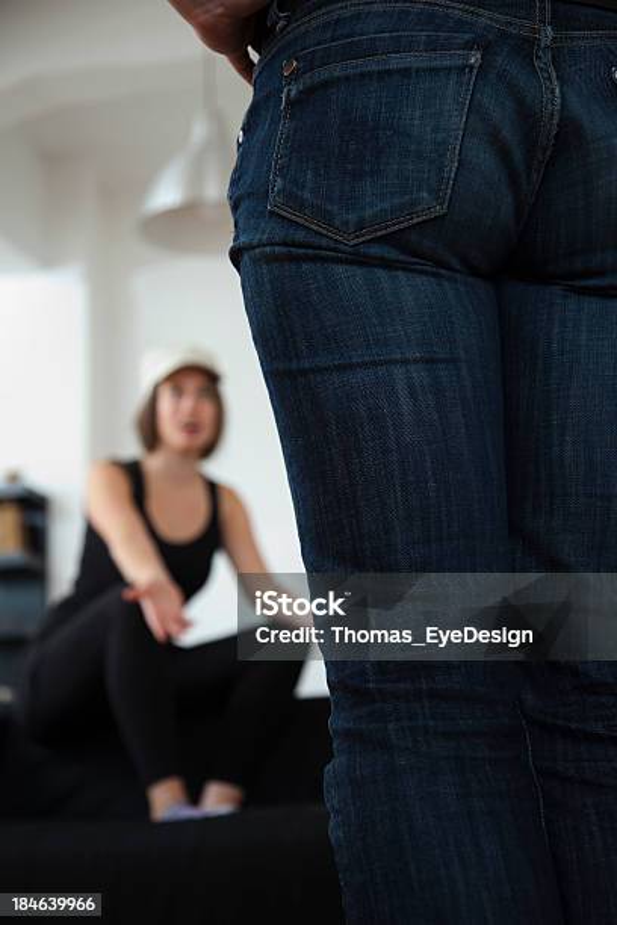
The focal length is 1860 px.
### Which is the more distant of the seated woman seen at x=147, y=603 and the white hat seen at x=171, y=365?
The white hat

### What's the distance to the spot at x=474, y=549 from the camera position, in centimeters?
186.9 centimeters

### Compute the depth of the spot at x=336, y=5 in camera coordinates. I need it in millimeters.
1926 millimeters

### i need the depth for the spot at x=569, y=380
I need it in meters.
1.911 meters

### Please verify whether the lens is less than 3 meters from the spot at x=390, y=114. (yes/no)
Yes

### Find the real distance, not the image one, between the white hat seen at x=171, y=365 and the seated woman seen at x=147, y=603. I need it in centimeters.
124.1 centimeters

